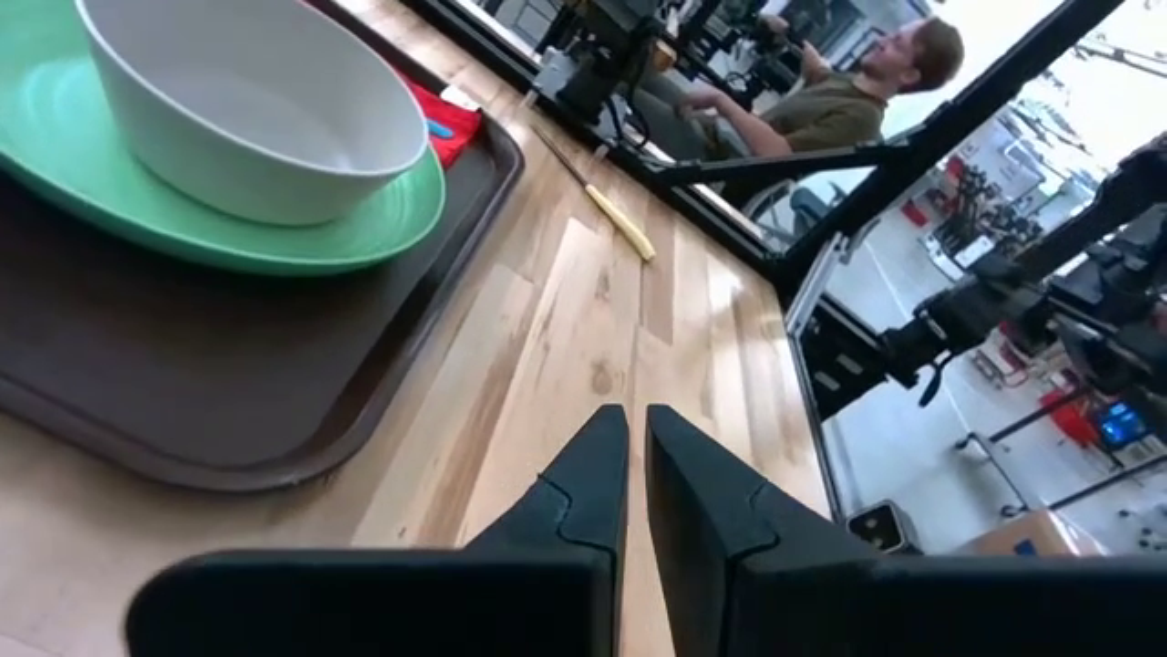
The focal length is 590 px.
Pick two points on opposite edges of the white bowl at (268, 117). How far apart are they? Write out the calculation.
Physical span ≈ 15.6 cm
Edges: (113, 112), (420, 112)
Apparent span = 420 - 113 = 307 px
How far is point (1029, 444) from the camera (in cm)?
406.7
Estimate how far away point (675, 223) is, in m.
0.756
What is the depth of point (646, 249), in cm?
62.4
